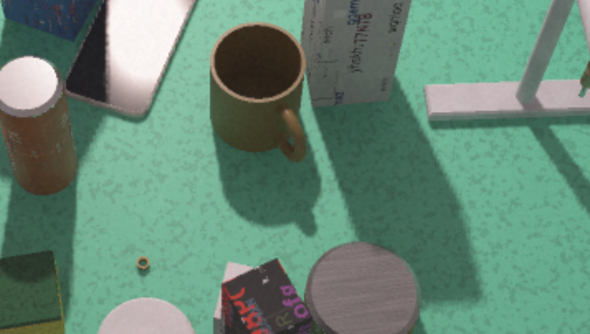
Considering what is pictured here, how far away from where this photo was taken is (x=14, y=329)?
947 mm

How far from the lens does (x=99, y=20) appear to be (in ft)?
3.613

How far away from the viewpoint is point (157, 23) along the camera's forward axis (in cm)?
110.3

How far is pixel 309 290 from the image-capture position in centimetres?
96.9

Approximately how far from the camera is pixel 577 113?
1.087m

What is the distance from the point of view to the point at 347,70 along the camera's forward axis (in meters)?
1.037

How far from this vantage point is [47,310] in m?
0.947
